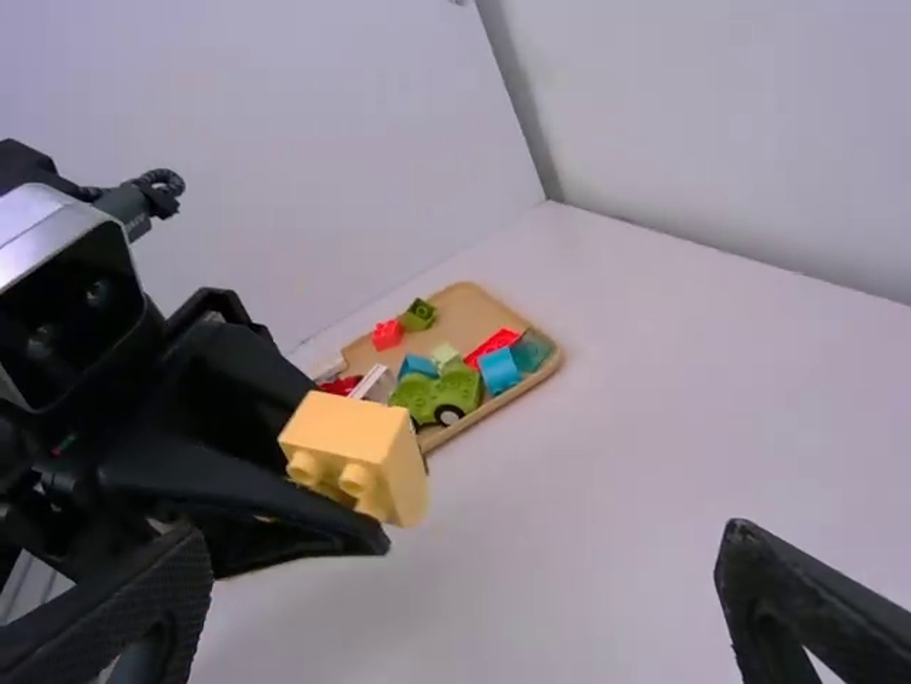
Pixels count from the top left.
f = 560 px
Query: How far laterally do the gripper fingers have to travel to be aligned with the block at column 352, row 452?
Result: 2.9 centimeters left
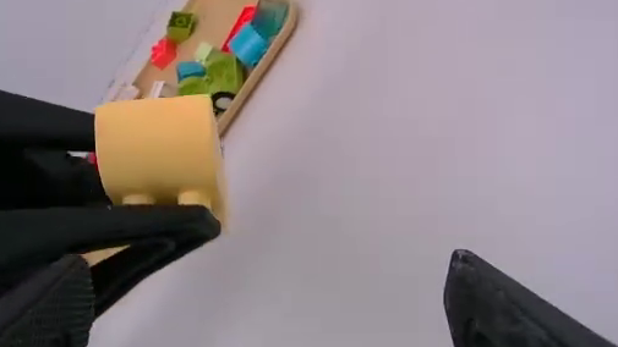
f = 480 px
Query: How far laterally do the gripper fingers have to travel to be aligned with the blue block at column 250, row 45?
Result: 1.6 centimeters left
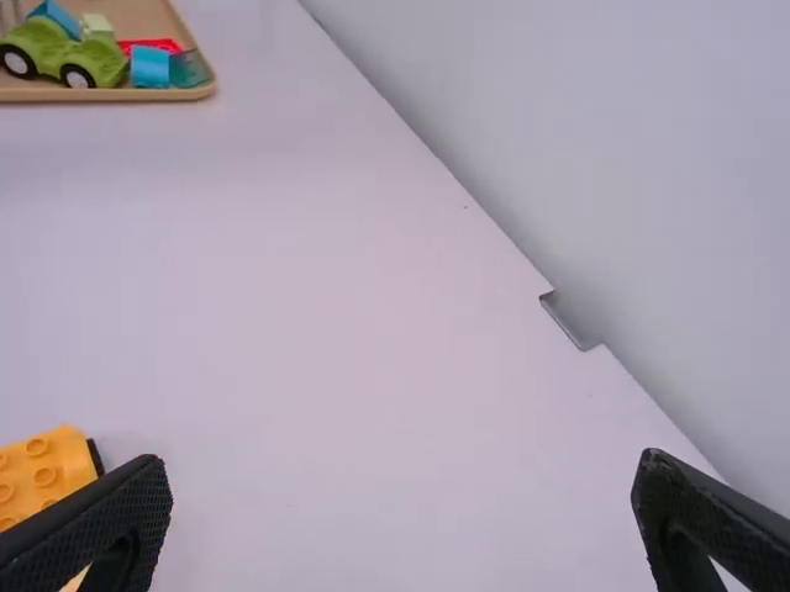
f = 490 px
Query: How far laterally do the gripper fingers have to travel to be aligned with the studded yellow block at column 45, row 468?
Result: 16.3 centimeters left
